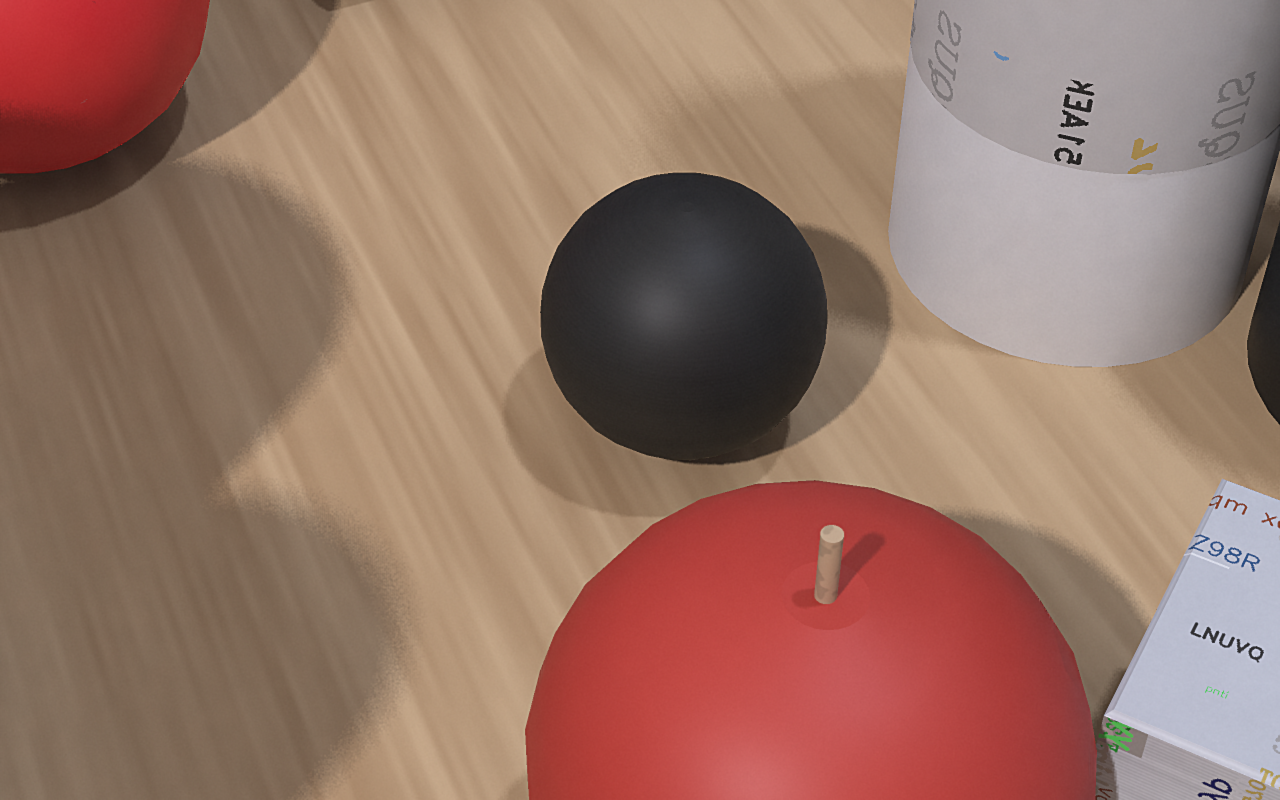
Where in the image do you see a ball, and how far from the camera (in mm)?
(683, 316), 308 mm

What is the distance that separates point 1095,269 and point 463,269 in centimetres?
10.4

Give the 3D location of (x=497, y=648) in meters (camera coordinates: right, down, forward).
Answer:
(-0.020, 0.035, 0.312)

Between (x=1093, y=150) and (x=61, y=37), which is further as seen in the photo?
(x=61, y=37)

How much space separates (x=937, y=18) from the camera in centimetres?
32.8

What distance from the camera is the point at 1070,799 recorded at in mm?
243

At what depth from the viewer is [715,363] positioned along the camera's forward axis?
309 millimetres

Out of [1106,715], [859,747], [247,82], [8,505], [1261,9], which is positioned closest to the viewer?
[859,747]

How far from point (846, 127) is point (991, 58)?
76 millimetres

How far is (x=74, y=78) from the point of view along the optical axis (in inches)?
13.84

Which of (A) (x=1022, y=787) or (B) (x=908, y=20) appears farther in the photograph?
(B) (x=908, y=20)

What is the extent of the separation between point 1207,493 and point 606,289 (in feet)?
0.322

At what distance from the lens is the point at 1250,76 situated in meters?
0.316

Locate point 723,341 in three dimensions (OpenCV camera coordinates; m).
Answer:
(0.012, -0.008, 0.308)

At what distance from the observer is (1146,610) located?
1.043 feet

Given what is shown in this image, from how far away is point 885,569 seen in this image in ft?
0.798

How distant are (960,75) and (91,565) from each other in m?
0.147

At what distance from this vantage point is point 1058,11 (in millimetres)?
308
